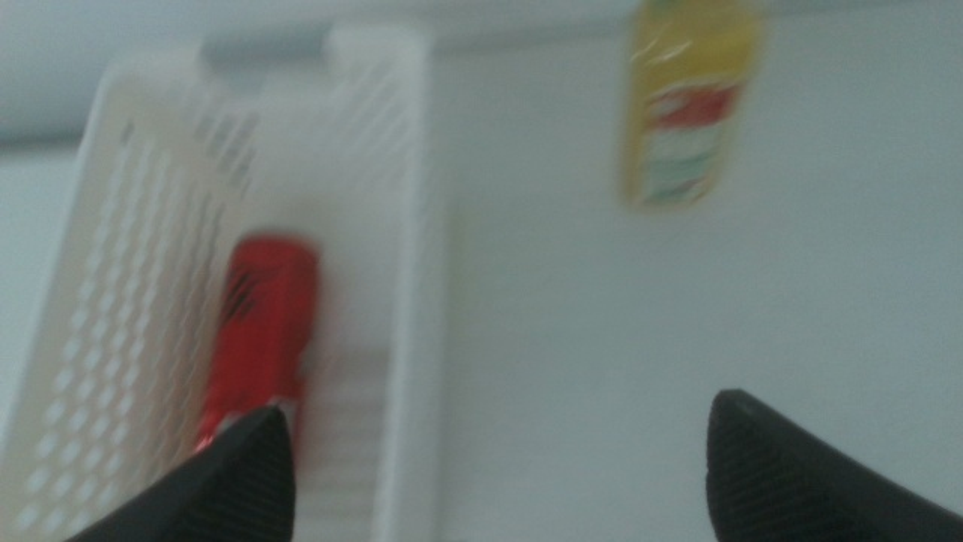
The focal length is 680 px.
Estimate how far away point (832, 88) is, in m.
0.468
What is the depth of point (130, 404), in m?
0.368
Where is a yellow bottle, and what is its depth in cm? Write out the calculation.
Position in the image: (697, 35)
Edge pixels: (629, 99), (734, 107)
Size in pixels = √((734 - 629)² + (107 - 99)²) = 105 px
Actual size ≈ 5.2 cm
Depth = focal length × actual size / size in pixels = 680 × 5.2 / 105 = 33.7 cm
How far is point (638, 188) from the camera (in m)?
0.435
